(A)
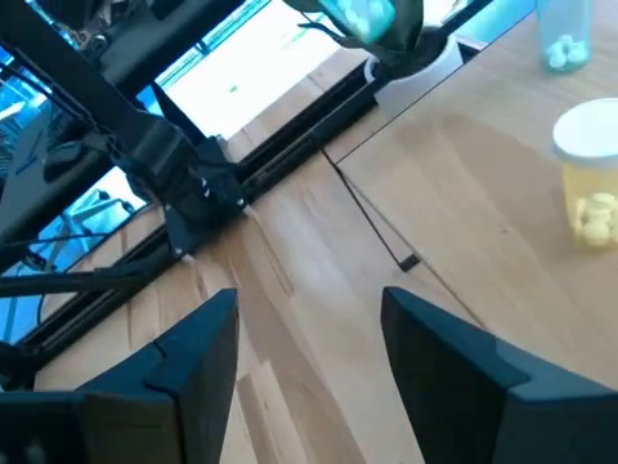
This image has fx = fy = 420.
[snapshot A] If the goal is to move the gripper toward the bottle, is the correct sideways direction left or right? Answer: Right.
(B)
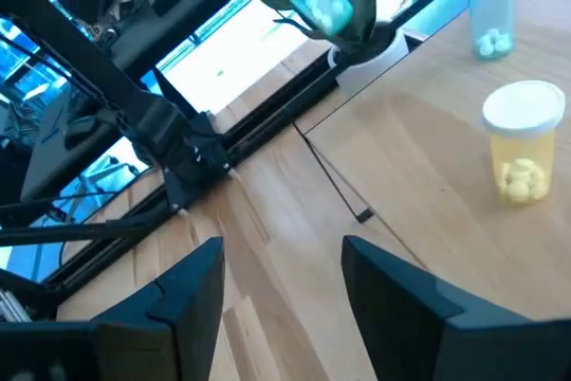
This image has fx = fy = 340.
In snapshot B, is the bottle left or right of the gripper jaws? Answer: Right.
